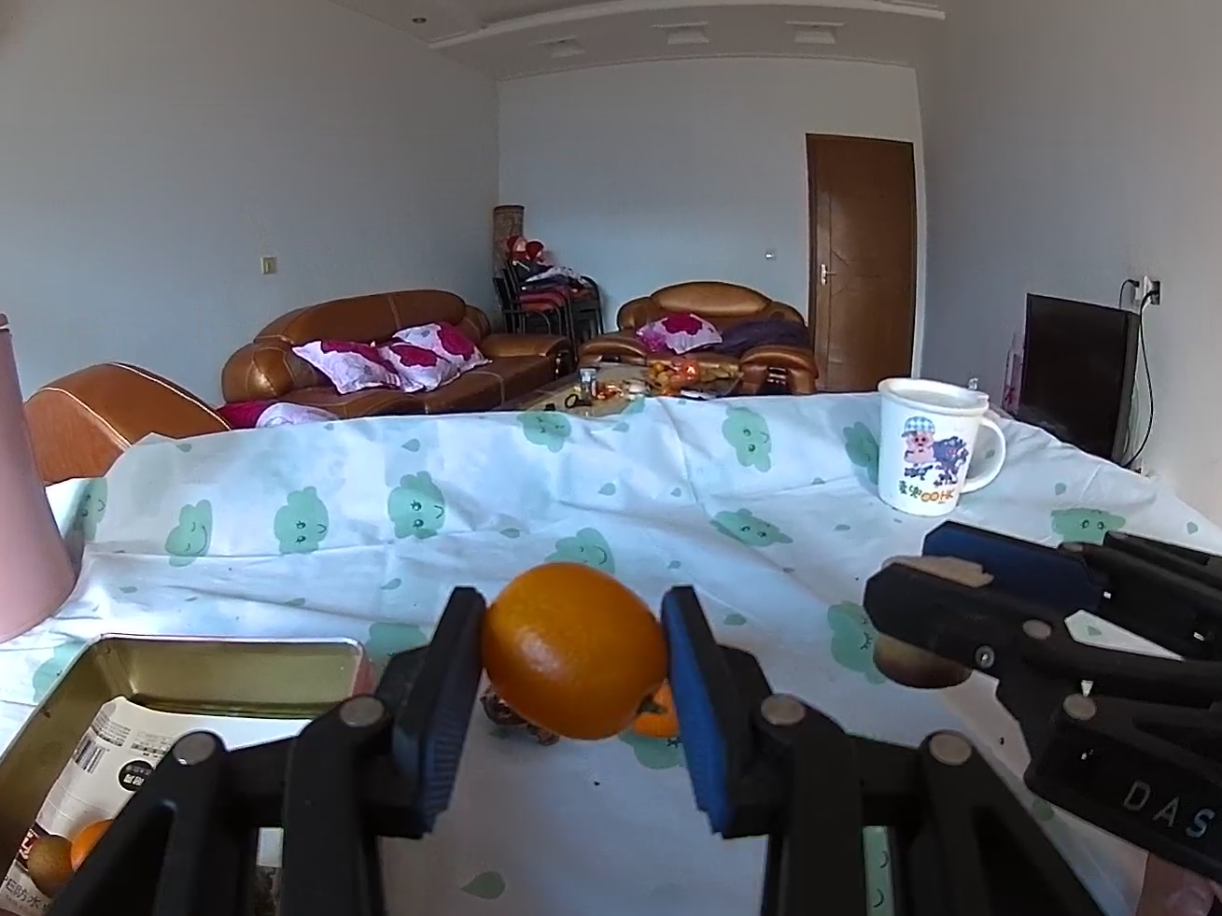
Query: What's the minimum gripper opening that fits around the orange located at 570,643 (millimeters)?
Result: 35 mm
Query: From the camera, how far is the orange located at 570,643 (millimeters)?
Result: 103 mm
